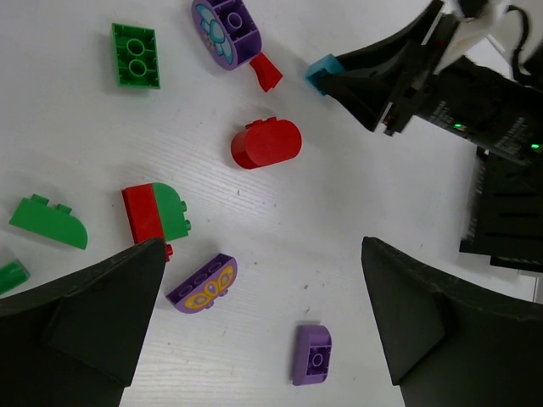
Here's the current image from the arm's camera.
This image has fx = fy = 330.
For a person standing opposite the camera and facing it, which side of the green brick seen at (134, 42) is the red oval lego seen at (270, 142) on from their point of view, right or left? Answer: left
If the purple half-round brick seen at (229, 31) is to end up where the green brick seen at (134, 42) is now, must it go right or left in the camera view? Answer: left
